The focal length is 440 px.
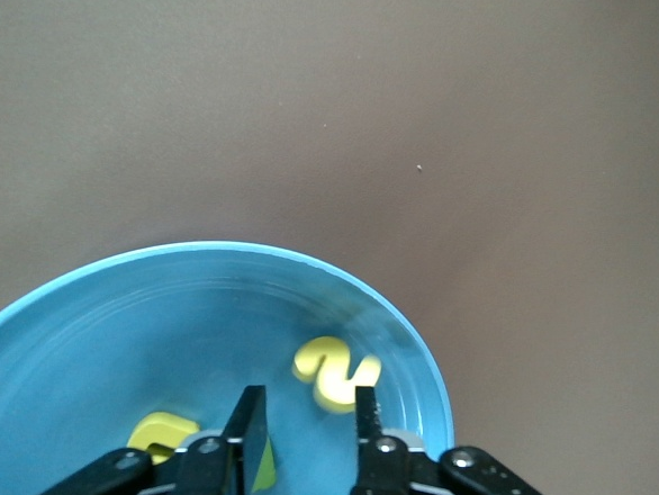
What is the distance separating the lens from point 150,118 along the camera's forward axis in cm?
15.8

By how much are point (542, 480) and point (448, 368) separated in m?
0.099

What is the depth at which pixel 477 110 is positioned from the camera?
196mm

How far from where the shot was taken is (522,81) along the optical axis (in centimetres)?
20.0

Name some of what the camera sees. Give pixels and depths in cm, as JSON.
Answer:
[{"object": "blue plate", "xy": [87, 309], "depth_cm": 14.8}]

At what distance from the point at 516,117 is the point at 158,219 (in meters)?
0.165

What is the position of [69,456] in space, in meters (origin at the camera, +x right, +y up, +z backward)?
(-0.096, -0.077, -0.162)

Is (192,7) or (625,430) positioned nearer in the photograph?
(192,7)

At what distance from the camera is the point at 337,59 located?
174mm

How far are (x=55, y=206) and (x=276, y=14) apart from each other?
107 mm

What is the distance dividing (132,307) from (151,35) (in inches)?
3.82

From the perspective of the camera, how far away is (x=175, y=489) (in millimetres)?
93

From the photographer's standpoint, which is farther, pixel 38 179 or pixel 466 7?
pixel 466 7

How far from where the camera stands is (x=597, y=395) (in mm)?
244

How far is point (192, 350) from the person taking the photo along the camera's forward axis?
0.168 m

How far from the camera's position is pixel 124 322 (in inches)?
6.15

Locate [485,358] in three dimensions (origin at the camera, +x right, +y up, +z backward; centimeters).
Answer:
(7.8, -5.6, -21.7)

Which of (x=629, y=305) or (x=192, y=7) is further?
(x=629, y=305)
